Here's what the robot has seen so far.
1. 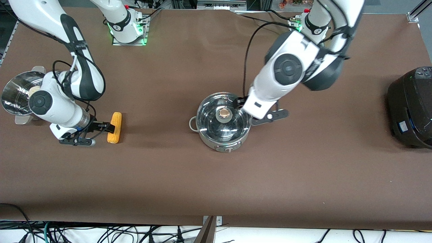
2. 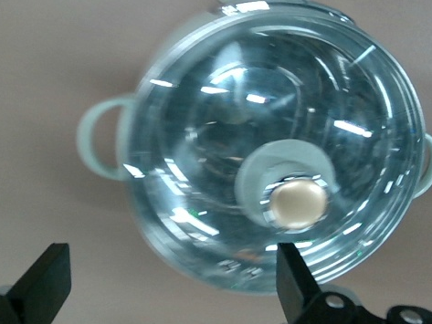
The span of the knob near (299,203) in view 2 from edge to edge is 3.7 cm.
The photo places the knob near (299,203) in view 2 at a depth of 22.8 cm.
